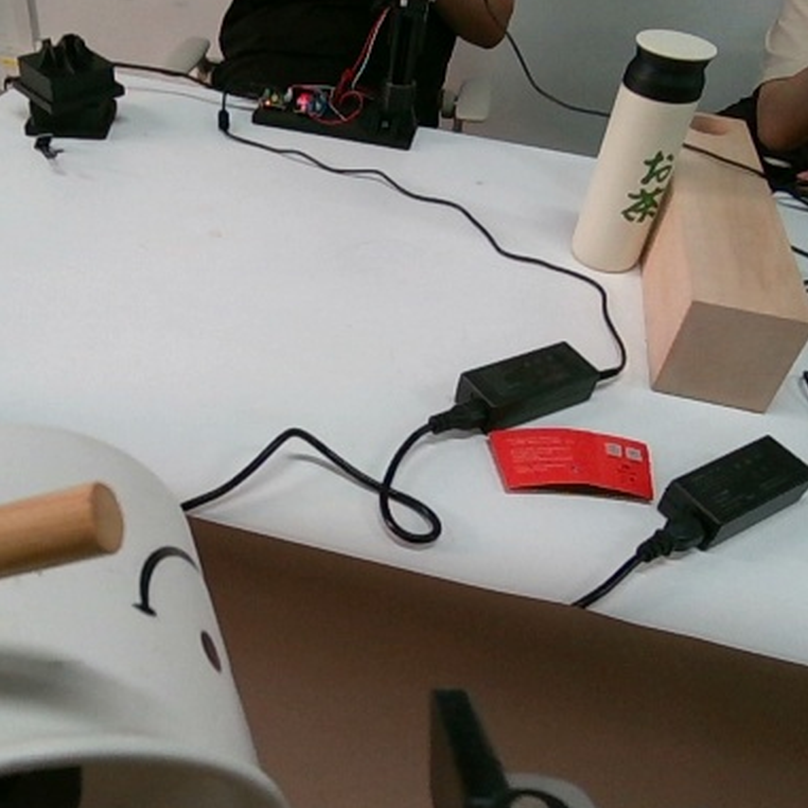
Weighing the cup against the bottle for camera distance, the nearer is the cup.
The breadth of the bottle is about 7 centimeters.
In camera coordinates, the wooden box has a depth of 66 centimeters.
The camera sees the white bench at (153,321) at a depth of 70 centimeters.
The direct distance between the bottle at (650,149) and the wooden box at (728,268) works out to 15 centimeters.
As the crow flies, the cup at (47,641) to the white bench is 58 centimeters.
